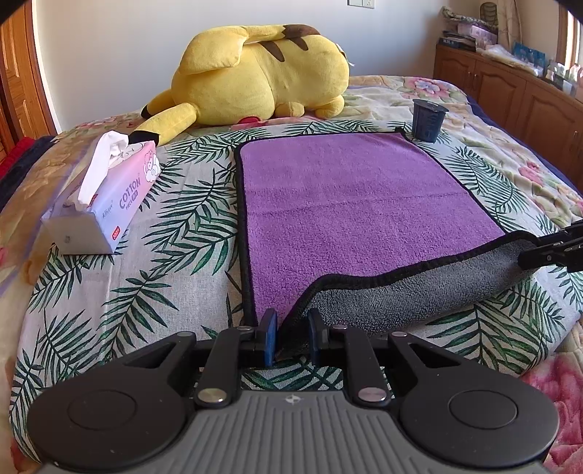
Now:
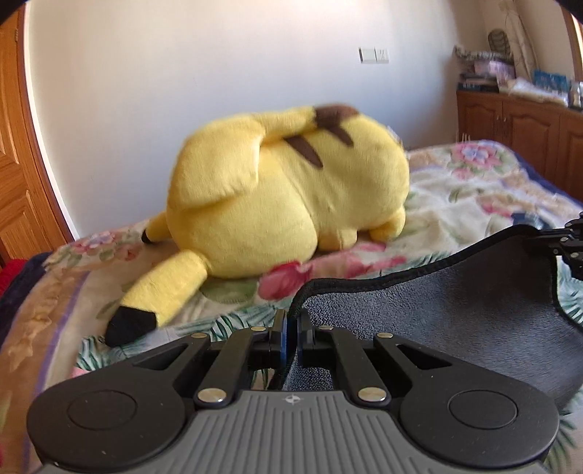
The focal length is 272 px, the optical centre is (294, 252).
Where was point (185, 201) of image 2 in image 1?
[191, 68]
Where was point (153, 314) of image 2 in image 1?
[157, 135]
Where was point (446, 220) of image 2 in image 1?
[377, 112]
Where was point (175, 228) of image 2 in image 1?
[178, 90]
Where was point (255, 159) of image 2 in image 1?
[239, 49]
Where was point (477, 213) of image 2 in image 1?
[406, 115]
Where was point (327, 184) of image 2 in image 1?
[285, 72]
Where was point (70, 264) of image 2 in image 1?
[78, 135]
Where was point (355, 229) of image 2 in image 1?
[303, 104]
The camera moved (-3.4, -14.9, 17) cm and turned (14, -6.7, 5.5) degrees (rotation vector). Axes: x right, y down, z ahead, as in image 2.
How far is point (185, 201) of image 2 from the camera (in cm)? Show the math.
Match in image 1: (191, 68)
Lens distortion: too large to triangulate
Depth ≈ 29.7 cm
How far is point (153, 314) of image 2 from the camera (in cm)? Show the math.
Match in image 1: (157, 135)
Lens distortion: too large to triangulate
Depth ≈ 28.3 cm
